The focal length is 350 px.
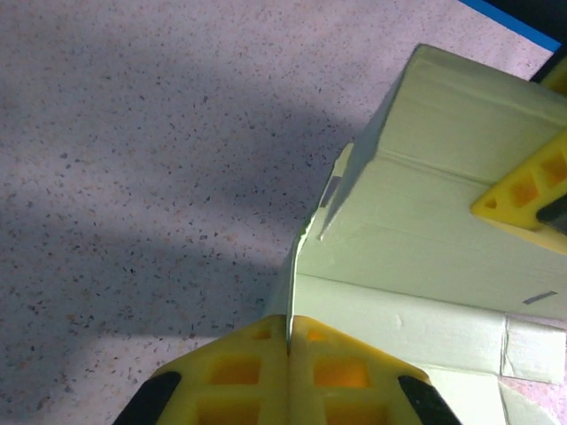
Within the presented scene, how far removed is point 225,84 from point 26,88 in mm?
142

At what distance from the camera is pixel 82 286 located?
0.605ft

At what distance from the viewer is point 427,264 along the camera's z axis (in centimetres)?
17.3

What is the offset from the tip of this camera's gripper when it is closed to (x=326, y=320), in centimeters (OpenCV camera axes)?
(2.3, 2.7, 10.2)

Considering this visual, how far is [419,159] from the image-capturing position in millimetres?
112

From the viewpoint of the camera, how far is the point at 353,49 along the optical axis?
354 mm

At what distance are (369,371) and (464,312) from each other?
7.03 inches

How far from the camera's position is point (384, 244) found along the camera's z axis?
16.1 cm

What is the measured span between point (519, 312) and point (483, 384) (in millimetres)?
51

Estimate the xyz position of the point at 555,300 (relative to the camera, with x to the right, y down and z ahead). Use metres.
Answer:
(0.158, 0.051, 0.198)

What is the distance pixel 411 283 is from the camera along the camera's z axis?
0.635 feet

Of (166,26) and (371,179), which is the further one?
(166,26)

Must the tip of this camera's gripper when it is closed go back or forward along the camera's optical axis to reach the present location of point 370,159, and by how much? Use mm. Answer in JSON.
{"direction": "forward", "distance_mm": 21}

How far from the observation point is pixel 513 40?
1.461 ft

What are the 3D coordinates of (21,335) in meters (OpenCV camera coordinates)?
(-0.128, 0.060, 0.167)

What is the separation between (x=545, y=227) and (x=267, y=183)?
0.562 feet

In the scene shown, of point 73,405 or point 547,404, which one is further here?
point 547,404

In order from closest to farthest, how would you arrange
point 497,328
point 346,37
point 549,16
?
point 497,328, point 346,37, point 549,16

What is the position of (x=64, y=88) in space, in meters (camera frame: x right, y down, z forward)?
(-0.159, -0.090, 0.248)

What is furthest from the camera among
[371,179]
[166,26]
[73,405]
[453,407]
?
[166,26]

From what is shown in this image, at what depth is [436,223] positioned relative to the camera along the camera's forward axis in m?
0.14

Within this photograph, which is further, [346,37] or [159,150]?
[346,37]

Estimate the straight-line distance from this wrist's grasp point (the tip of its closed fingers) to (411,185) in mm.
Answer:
70

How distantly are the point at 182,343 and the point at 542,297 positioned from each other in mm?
204

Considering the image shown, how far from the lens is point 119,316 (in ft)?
0.59

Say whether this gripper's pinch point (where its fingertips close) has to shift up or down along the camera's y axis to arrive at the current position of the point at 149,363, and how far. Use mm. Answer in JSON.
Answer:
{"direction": "down", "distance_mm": 43}

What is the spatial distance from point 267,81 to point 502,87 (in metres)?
0.24
